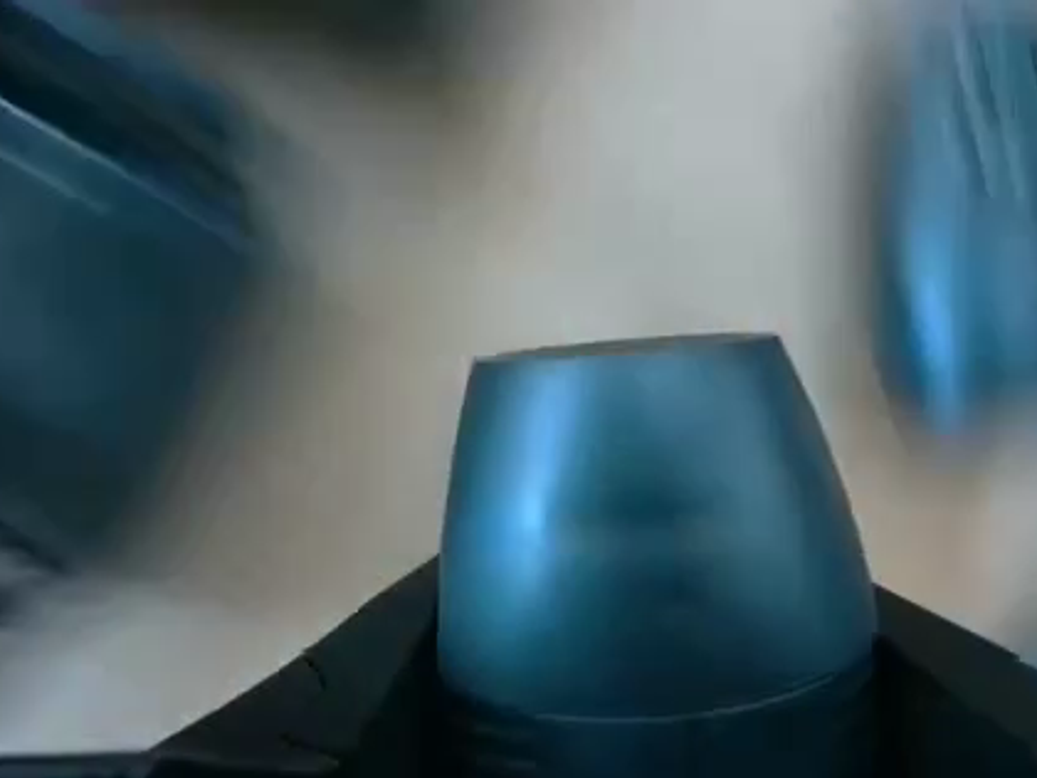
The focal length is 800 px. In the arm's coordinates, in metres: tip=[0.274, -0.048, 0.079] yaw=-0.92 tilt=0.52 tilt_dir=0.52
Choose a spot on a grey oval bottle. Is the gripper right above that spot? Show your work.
Grey oval bottle: pixel (650, 556)
Where the gripper would land: (636, 591)
Gap right in the image ≈ -0.005 m
Gap up in the image ≈ 0.004 m
Image right, in the arm's axes = (cos(yaw), sin(yaw)) = (cos(-0.92), sin(-0.92)) = (0.606, -0.796)
Image up, in the arm's axes = (-sin(yaw), cos(yaw)) = (0.796, 0.606)
Move = gap right × image right + gap up × image up = -0.005 × (0.606, -0.796) + 0.004 × (0.796, 0.606) = (0.000, 0.006) m
Target = tip + move = (0.274, -0.048) + (0.000, 0.006) = (0.274, -0.042) m
Length of the move = √(0.000² + 0.006²) = 0.006 m
Lined up (within 0.02 m)? 0.006 < 0.02, so yes
